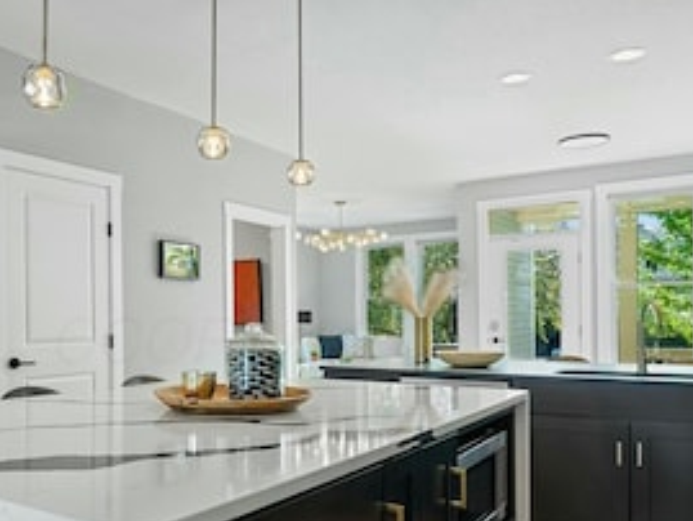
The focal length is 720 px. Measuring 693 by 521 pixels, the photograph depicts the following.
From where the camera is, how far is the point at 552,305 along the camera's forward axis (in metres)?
7.90

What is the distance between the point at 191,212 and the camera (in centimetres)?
529

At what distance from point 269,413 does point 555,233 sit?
255 inches

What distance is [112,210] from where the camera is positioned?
4482 millimetres

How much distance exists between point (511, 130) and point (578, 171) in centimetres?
186

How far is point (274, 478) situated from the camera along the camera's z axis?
1.14 m

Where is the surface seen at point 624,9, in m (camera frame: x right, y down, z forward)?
(1.28, -1.18, 3.94)

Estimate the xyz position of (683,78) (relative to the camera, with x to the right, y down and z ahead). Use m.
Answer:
(2.02, -1.08, 5.08)

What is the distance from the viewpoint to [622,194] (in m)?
7.56

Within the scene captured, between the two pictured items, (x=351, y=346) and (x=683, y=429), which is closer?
(x=683, y=429)

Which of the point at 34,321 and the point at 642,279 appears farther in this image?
the point at 642,279

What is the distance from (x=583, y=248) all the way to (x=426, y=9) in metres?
4.46

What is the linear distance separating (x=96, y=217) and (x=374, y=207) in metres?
5.89

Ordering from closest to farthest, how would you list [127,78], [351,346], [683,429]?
[683,429]
[127,78]
[351,346]

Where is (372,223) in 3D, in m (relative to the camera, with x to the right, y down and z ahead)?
(0.30, -0.52, 11.32)

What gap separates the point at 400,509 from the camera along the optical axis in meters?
1.59

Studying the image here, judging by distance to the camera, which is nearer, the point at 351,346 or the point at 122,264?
the point at 122,264

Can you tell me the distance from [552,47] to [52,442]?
12.3ft

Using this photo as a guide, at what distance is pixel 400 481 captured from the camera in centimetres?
161

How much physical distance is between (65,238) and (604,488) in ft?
10.4

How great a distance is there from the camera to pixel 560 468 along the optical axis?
12.4 ft

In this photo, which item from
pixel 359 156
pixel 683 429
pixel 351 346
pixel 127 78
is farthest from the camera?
pixel 351 346

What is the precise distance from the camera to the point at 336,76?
4.63 metres
